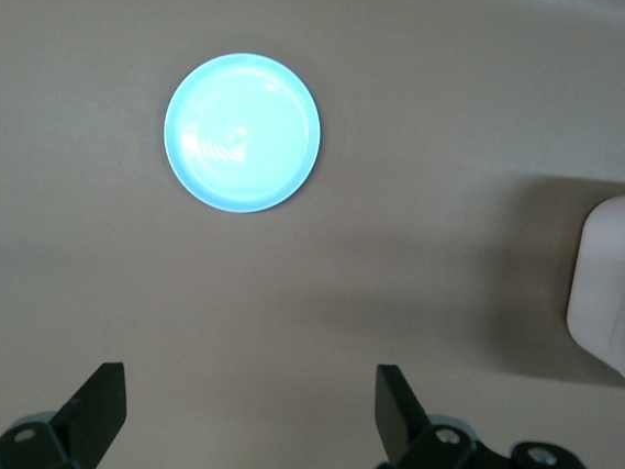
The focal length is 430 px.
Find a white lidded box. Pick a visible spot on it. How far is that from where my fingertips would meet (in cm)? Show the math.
Where the fingertips would meet: at (250, 388), depth: about 16.4 cm
White lidded box: at (601, 290), depth: about 46.5 cm
Forward = object depth - fingertip depth = 46.5 - 16.4 = 30.1 cm
Right of the fingertips: about 36.8 cm
Down from the fingertips: about 0.7 cm
Straight-line distance = sqrt(forward^2 + right^2 + down^2) = sqrt(30.1^2 + 36.8^2 + 0.7^2) = 47.5 cm
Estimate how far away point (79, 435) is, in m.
0.118
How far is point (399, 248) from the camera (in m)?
0.532
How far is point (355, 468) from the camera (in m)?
0.563
